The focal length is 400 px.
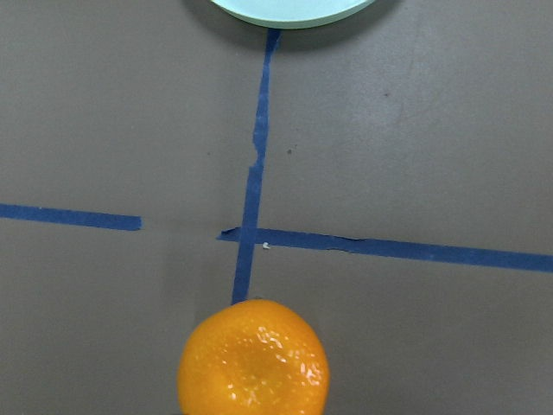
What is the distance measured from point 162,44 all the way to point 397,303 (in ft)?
0.785

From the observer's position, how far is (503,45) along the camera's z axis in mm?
261

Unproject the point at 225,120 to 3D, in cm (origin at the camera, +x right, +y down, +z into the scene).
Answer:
(-3.6, -5.8, 27.2)

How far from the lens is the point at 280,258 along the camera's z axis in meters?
0.248

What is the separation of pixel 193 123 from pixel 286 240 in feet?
0.340

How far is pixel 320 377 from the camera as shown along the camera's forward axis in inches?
7.63

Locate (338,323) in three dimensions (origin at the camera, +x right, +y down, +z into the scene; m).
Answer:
(0.036, 0.070, 0.237)

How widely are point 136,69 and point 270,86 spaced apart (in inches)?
3.91

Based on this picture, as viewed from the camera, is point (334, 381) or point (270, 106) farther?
point (270, 106)

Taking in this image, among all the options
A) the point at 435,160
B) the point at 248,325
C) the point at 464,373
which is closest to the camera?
the point at 248,325

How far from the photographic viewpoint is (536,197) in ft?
0.785

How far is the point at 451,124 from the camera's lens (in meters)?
0.254

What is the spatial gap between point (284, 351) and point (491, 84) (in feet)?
0.689

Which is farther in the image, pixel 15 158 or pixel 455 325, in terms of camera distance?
pixel 15 158

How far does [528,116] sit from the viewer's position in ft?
0.819

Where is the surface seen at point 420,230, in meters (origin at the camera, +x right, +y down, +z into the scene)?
(0.087, 0.015, 0.243)

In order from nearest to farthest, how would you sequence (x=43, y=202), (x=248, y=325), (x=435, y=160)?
(x=248, y=325), (x=435, y=160), (x=43, y=202)

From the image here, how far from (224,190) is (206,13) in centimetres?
13.5

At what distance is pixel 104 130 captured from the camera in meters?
0.281

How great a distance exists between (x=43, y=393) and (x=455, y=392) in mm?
247

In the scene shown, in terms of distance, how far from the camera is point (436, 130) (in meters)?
0.254

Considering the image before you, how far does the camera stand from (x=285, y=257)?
248mm
